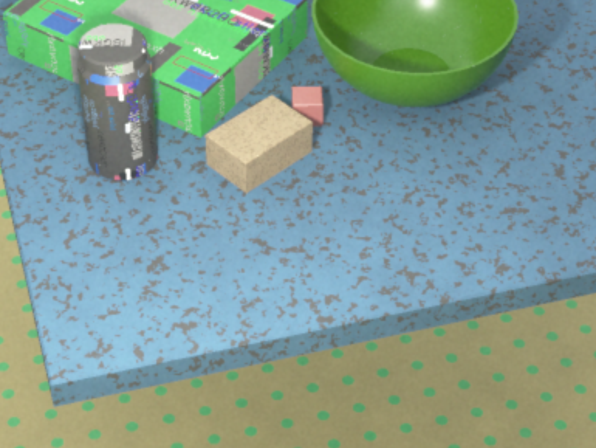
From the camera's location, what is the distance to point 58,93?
4.889 feet

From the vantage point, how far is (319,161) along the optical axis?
142.3 cm

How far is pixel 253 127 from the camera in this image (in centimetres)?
140.1

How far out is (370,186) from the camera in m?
1.400

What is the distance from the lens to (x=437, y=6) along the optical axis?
154.1 centimetres

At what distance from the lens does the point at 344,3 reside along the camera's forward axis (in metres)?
1.520
